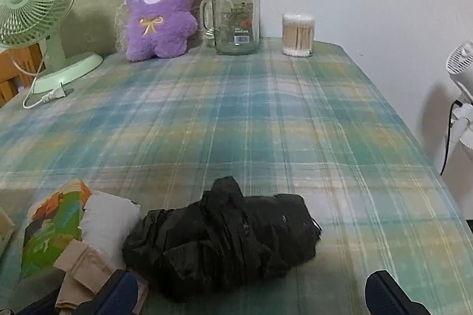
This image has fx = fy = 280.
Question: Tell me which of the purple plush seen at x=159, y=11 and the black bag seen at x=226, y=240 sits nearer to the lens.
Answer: It's the black bag.

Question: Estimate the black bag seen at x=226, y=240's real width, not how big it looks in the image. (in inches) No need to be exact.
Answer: Best guess: 2 inches.

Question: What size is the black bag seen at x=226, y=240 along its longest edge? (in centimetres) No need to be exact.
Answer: Best guess, 9 centimetres.

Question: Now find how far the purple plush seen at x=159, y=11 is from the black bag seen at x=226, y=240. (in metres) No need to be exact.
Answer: Somewhere around 0.45 metres.

